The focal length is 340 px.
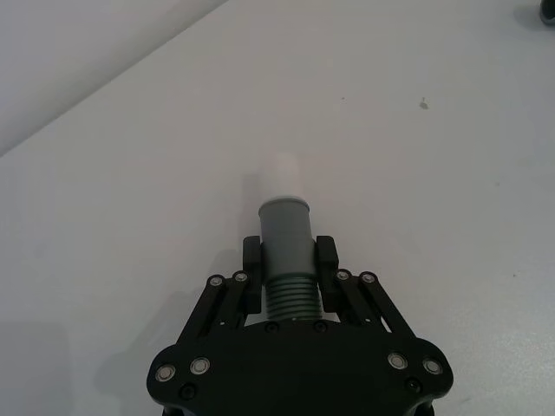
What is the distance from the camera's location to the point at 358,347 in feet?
0.33

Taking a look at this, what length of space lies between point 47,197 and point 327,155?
147 millimetres

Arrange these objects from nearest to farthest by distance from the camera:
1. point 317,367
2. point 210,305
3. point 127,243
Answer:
point 317,367 → point 210,305 → point 127,243

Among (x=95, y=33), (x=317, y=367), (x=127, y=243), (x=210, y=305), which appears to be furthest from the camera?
(x=95, y=33)

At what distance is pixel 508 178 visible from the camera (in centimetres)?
19.6

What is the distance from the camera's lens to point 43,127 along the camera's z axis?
188 mm

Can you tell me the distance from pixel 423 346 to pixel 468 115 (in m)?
0.17

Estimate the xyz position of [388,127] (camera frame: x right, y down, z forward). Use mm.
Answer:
(69, -50, 209)

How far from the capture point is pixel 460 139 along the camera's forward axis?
20.8cm

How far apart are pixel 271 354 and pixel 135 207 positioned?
0.11m

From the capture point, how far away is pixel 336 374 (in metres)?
0.09

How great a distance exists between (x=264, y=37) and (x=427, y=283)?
0.19 m

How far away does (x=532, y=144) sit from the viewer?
0.689ft

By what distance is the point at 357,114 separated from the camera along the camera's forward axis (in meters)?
0.21

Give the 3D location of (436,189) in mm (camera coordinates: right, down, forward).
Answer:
(90, -11, 190)

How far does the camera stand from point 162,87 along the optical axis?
8.21 inches

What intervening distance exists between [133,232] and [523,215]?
20.5 centimetres

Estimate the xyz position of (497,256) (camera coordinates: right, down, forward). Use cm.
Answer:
(11.3, 2.4, 17.4)

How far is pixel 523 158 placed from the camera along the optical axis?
0.20 meters

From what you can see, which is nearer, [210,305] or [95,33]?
[210,305]

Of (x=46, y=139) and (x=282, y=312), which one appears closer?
(x=282, y=312)

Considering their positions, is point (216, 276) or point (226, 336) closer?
point (226, 336)

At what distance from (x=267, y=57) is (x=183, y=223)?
13.1 cm
